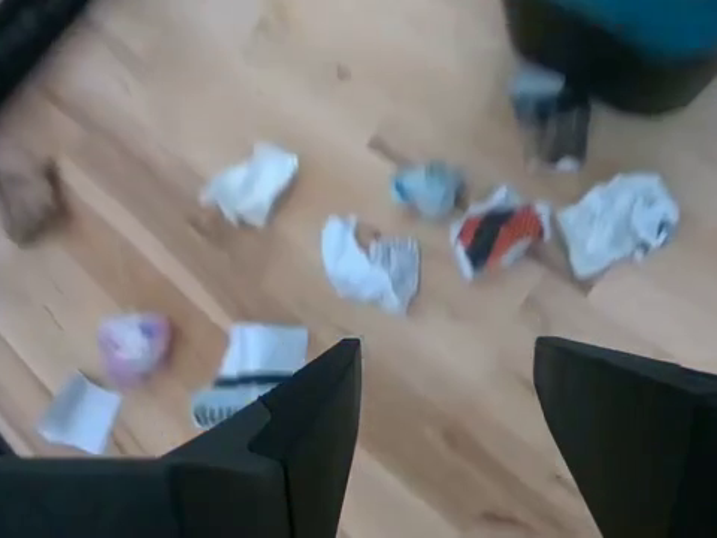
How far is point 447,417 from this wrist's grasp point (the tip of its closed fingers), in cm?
22.9

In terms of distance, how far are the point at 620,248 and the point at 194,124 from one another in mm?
354

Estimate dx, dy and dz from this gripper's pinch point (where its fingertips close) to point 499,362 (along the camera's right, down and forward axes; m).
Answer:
(0.074, 0.043, 0.208)

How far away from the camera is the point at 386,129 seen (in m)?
0.377

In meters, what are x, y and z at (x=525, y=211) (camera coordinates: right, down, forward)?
(0.106, -0.037, 0.300)

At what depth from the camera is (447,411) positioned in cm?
31.9

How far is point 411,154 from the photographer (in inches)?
14.41

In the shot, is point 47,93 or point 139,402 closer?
point 139,402

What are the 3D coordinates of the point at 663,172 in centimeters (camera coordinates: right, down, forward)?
(20.7, -6.5, 31.0)

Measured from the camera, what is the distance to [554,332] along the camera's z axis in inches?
12.19

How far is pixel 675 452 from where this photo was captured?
0.058 meters

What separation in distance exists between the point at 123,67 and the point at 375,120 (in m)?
0.256

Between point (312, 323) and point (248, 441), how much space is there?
299mm

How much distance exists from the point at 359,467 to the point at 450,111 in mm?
266

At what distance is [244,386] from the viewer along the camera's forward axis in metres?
0.334

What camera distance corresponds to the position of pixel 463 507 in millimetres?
304

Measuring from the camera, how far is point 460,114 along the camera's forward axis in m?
0.361

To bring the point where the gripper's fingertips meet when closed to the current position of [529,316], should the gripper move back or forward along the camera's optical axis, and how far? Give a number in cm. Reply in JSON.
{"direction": "forward", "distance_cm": 20.9}

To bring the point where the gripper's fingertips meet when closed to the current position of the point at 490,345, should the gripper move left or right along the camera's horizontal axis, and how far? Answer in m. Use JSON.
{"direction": "right", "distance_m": 0.069}

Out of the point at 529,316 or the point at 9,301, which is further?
the point at 9,301

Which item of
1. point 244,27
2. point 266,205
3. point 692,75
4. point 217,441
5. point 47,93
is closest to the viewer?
point 217,441

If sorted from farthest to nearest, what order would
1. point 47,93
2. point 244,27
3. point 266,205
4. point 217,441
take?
point 47,93 > point 244,27 > point 266,205 > point 217,441

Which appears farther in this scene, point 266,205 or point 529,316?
point 266,205

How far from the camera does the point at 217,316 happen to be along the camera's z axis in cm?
38.5

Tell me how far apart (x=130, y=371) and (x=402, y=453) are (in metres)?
0.209

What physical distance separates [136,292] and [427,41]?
1.018ft

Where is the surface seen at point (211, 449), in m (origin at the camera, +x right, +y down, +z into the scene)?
(-0.018, 0.022, 0.060)
